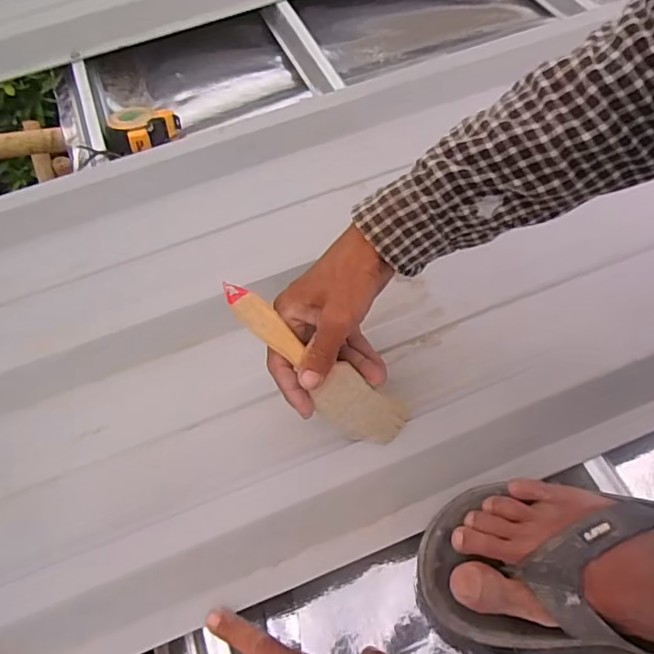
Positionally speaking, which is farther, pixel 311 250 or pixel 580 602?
pixel 311 250

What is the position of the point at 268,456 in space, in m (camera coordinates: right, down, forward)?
(-0.049, 0.108, 0.459)

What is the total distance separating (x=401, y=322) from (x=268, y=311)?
0.555 feet

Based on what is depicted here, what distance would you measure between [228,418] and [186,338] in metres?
0.10

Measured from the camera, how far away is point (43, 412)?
0.51 m

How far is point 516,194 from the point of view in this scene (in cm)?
37.2

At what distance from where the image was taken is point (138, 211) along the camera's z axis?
632mm

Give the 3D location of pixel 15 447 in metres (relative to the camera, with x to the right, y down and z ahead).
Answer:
(-0.281, 0.109, 0.495)

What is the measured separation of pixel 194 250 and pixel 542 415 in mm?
383

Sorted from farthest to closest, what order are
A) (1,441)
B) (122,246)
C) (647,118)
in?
(122,246) → (1,441) → (647,118)

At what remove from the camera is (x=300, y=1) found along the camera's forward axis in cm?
89.2

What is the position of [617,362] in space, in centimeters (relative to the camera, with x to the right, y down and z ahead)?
(24.9, 3.0, 47.1)

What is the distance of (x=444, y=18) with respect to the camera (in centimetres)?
90.2

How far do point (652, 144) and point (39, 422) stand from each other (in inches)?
20.93

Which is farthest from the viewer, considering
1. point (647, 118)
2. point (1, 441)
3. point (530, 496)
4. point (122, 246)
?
point (122, 246)

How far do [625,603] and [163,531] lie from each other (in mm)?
326

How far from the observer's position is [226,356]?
524mm

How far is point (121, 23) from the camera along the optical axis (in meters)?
0.88

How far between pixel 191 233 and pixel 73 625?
383 millimetres

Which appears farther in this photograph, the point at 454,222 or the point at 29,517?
the point at 29,517

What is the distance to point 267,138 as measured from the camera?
0.66 metres

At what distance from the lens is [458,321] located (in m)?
0.53
